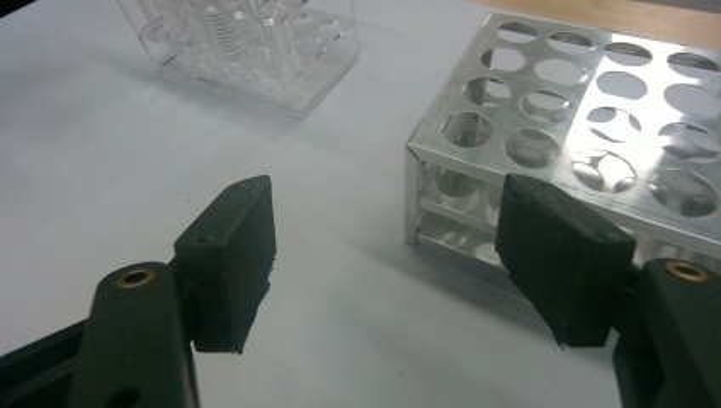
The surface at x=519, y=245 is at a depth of 92 mm.
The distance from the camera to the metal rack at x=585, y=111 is 137 mm.
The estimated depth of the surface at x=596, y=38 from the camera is 162 mm.
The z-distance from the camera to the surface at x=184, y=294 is 69 mm.
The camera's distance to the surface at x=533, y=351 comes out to 160 mm.
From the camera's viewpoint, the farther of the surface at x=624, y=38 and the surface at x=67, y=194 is the surface at x=67, y=194.
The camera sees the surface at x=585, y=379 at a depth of 152 mm.
